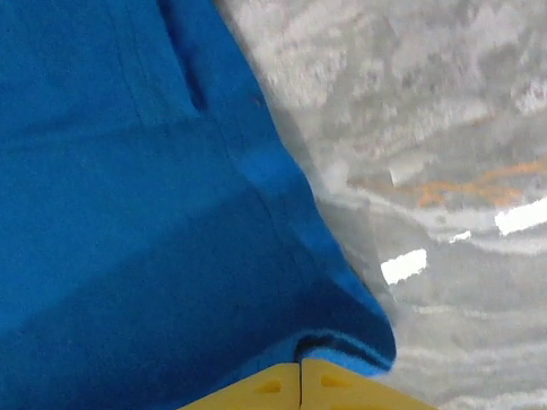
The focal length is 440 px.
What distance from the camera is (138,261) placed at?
172 millimetres

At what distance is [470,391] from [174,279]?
0.119 meters

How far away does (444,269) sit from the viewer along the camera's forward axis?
0.462 feet

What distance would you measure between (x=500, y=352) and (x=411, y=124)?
8.8 cm

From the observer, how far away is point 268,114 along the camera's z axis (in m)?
0.136

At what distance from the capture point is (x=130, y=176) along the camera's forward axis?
158mm

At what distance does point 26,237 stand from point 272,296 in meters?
0.104

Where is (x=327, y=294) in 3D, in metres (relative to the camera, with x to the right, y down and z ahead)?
(0.019, 0.031, 0.153)

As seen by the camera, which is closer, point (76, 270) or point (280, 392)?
point (280, 392)

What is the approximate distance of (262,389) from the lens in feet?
0.259

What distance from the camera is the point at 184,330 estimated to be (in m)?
0.178

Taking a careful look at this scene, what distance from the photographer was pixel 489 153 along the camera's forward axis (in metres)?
0.123

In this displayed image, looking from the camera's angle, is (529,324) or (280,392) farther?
(529,324)

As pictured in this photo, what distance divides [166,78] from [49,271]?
0.335ft

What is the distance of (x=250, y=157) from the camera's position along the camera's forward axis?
0.142 meters

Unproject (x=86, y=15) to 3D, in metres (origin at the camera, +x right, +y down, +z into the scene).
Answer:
(-0.056, -0.057, 0.137)

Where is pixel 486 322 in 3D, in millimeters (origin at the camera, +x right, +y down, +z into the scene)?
(72, 40, 145)

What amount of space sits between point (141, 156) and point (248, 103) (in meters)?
0.044

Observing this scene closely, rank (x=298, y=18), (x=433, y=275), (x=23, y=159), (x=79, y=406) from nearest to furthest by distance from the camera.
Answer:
(x=298, y=18), (x=433, y=275), (x=23, y=159), (x=79, y=406)

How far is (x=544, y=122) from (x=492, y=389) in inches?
3.88

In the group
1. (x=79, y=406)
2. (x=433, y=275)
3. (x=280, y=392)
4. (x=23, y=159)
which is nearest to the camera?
(x=280, y=392)

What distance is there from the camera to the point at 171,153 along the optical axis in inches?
5.89

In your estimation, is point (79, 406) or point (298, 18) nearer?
point (298, 18)
